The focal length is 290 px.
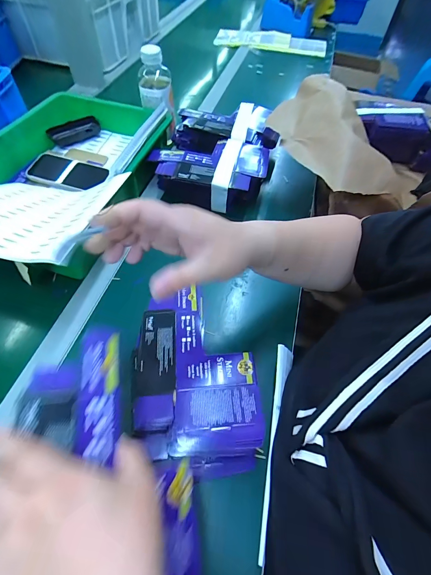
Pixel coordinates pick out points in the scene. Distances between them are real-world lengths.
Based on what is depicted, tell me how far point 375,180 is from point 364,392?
1.197 ft

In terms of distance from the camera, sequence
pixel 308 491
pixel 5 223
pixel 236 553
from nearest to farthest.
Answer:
pixel 308 491 < pixel 236 553 < pixel 5 223

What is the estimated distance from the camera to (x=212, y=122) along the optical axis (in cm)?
60.7

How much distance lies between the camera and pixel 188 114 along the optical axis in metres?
0.623

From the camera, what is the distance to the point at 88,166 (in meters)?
0.576

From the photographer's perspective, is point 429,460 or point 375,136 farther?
point 375,136

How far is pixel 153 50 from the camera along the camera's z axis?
55.7cm

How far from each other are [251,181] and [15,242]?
1.244 feet

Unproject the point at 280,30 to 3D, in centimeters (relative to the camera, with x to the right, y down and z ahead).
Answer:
(26.4, -104.0, 116.2)

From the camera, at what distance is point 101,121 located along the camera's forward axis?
26.45 inches

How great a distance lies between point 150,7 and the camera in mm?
1034

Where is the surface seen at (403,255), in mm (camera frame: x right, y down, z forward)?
(181, -31, 276)

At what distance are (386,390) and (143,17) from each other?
1.370 metres

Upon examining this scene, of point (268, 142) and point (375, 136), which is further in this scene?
point (268, 142)

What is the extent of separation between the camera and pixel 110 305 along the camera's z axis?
1.398 ft

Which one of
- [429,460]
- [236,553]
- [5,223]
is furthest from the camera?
[5,223]

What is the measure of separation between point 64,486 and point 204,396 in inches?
6.52

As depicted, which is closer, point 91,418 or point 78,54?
point 91,418

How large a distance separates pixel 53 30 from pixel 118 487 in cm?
109.0

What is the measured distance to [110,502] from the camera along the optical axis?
0.184m

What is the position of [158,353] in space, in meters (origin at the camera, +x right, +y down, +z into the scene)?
(-0.070, 0.082, 0.352)

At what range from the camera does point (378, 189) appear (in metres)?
0.451

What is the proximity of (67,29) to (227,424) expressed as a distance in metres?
1.028
